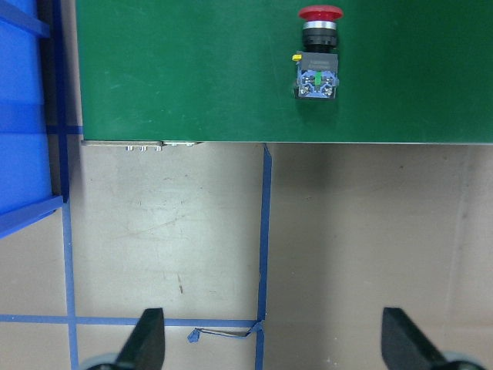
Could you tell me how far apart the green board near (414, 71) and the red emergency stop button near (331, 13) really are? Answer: About 9.9 cm.
